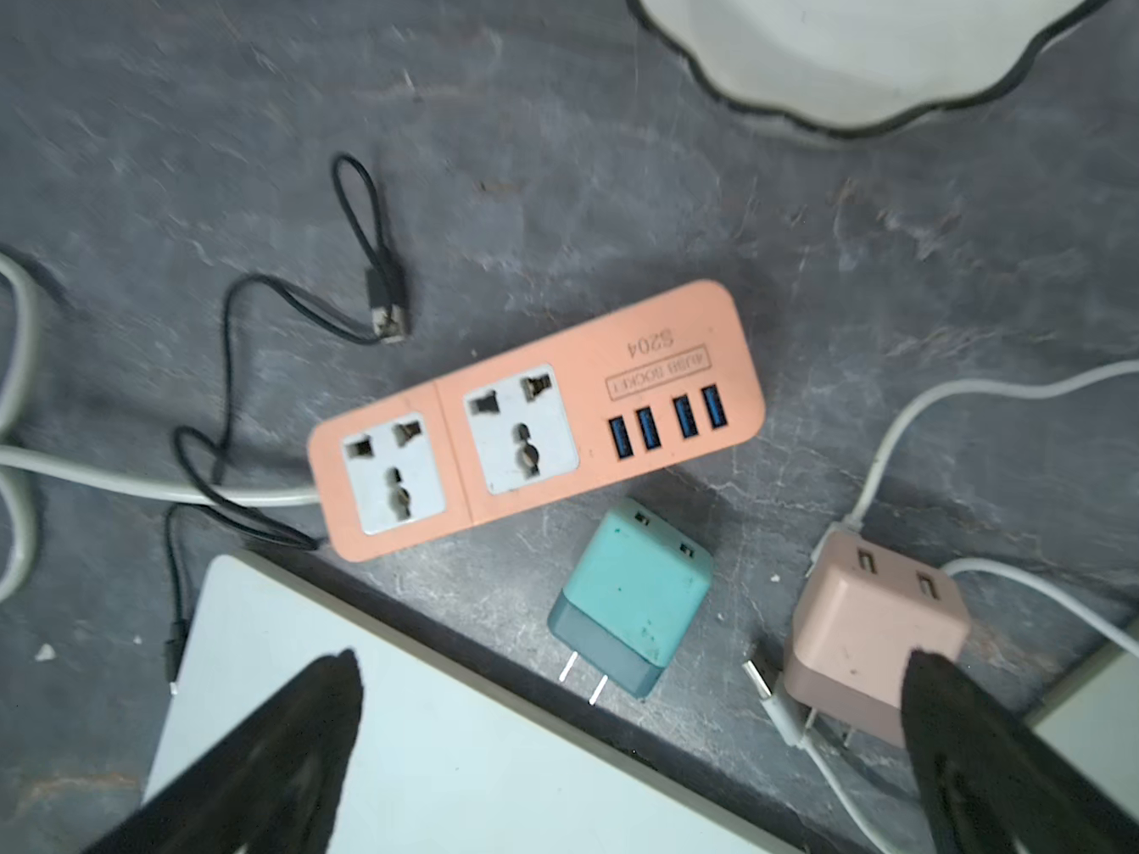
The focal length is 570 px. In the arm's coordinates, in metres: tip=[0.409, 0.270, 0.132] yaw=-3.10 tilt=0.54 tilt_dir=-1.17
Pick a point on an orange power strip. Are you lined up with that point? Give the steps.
Orange power strip: pixel (539, 421)
Spot straight below the gripper: (701, 522)
Gap right in the image ≈ -0.051 m
Gap up in the image ≈ 0.035 m
Image right, in the arm's axes = (cos(yaw), sin(yaw)) = (cos(-3.10), sin(-3.10)) = (-0.999, -0.042)
Image up, in the arm's axes = (-sin(yaw), cos(yaw)) = (0.042, -0.999)
Move = gap right × image right + gap up × image up = -0.051 × (-0.999, -0.042) + 0.035 × (0.042, -0.999) = (0.052, -0.033) m
Goal = tip + move = (0.409, 0.270) + (0.052, -0.033) = (0.461, 0.237) m
Distance to move = √(0.052² + (-0.033)²) = 0.062 m
Lined up (within 0.02 m)? 0.062 ≥ 0.02, so no
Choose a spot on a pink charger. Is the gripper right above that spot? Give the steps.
Pink charger: pixel (866, 626)
Spot straight below the gripper: (701, 522)
Gap right in the image ≈ 0.051 m
Gap up in the image ≈ -0.018 m
Image right, in the arm's axes = (cos(yaw), sin(yaw)) = (cos(-3.10), sin(-3.10)) = (-0.999, -0.042)
Image up, in the arm's axes = (-sin(yaw), cos(yaw)) = (0.042, -0.999)
Move = gap right × image right + gap up × image up = 0.051 × (-0.999, -0.042) + (-0.018) × (0.042, -0.999) = (-0.052, 0.016) m
Goal = tip + move = (0.409, 0.270) + (-0.052, 0.016) = (0.357, 0.286) m
Distance to move = √((-0.052)² + 0.016²) = 0.054 m
Lined up (within 0.02 m)? 0.054 ≥ 0.02, so no
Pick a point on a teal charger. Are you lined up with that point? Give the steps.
Teal charger: pixel (633, 592)
Spot straight below the gripper: (701, 522)
Gap right in the image ≈ -0.020 m
Gap up in the image ≈ -0.016 m
Image right, in the arm's axes = (cos(yaw), sin(yaw)) = (cos(-3.10), sin(-3.10)) = (-0.999, -0.042)
Image up, in the arm's axes = (-sin(yaw), cos(yaw)) = (0.042, -0.999)
Move = gap right × image right + gap up × image up = -0.020 × (-0.999, -0.042) + (-0.016) × (0.042, -0.999) = (0.019, 0.017) m
Goal = tip + move = (0.409, 0.270) + (0.019, 0.017) = (0.428, 0.287) m
Distance to move = √(0.019² + 0.017²) = 0.025 m
Lined up (within 0.02 m)? 0.025 ≥ 0.02, so no
